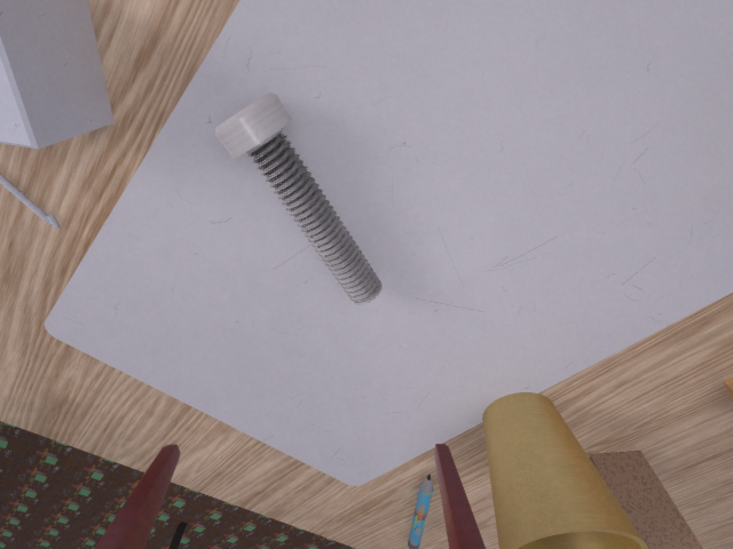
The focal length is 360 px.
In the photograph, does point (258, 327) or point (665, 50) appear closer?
point (665, 50)

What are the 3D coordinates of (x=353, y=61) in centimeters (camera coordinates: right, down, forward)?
(-0.6, -9.2, 15.6)

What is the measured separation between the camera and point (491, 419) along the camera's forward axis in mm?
270

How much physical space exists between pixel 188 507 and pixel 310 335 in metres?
2.139

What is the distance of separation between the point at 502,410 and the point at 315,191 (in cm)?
20.9

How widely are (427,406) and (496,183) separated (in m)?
0.180

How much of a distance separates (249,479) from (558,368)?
297 mm

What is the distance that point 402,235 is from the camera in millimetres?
202

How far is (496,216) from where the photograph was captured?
7.66 inches

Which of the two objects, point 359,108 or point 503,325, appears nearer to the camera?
point 359,108

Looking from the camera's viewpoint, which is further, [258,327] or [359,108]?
[258,327]

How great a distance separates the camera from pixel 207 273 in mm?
219

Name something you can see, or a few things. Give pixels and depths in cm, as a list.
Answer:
- marker [420, 512]: 35.6 cm
- bolt [299, 192]: 16.6 cm
- box [645, 500]: 28.1 cm
- cup [548, 482]: 21.1 cm

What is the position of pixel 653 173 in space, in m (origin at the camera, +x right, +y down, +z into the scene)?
(0.142, -0.050, 0.180)

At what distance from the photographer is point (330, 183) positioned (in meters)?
0.186

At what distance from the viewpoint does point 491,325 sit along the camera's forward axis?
0.776 ft

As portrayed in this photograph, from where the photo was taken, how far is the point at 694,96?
161mm

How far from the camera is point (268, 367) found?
26.3cm
